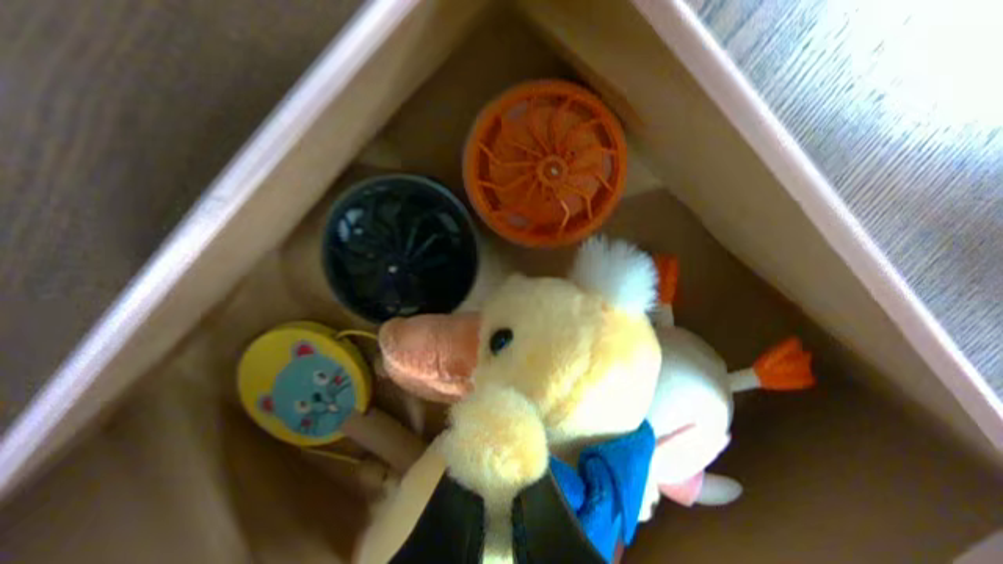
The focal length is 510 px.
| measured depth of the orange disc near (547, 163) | 16 cm |
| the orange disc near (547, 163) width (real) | 5 cm |
